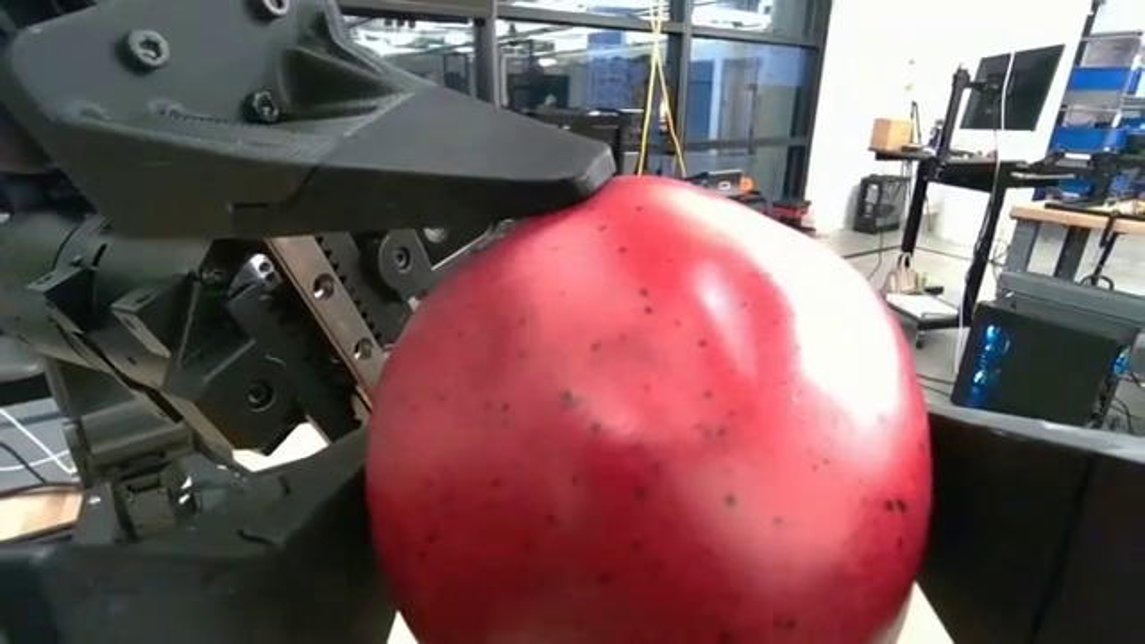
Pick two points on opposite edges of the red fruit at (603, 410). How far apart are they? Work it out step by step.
Actual span ≈ 7.0 cm
Opposite edges: (374, 410), (924, 410)
Span in pixels = 924 − 374 = 550 px
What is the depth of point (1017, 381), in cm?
236.6
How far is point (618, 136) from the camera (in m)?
2.490
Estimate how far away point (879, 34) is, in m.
4.070
